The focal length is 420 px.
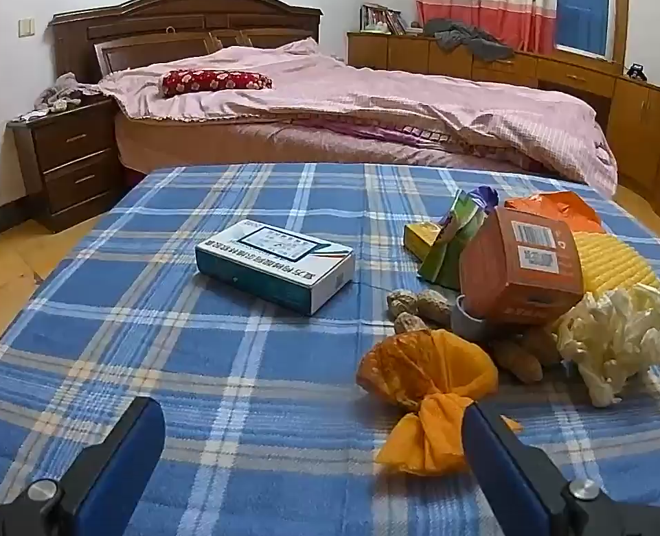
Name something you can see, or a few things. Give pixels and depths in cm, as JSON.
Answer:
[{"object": "dark nightstand", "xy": [66, 165], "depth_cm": 151.0}, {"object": "white crumpled bag", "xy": [623, 336], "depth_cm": 16.3}, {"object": "orange crumpled wrapper", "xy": [424, 384], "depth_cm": 16.4}, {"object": "white-blue box", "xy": [276, 264], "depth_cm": 23.8}, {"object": "orange carton", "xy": [520, 268], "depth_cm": 17.0}, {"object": "blue plaid cloth", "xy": [252, 521], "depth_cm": 12.5}]

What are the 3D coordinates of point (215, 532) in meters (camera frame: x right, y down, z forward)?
(-0.039, 0.090, 0.120)

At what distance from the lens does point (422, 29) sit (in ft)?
10.654

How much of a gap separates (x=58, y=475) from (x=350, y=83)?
72.17 inches

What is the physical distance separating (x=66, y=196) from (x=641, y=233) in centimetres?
190.6

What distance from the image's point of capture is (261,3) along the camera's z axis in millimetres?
2430

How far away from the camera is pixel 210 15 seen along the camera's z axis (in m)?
2.161

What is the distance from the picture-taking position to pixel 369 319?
0.228 m

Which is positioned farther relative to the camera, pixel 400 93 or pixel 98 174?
pixel 98 174

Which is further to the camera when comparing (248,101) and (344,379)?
(248,101)

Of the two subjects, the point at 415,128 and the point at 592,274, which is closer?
the point at 592,274

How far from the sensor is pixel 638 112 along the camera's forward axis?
2.199m

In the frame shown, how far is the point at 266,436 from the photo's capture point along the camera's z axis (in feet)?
0.523

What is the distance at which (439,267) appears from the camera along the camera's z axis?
0.258m

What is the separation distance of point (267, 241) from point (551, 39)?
11.788ft

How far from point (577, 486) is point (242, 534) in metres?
0.107

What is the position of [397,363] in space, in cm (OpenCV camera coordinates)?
(2.8, 3.9, 16.9)

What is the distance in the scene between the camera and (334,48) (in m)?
3.325
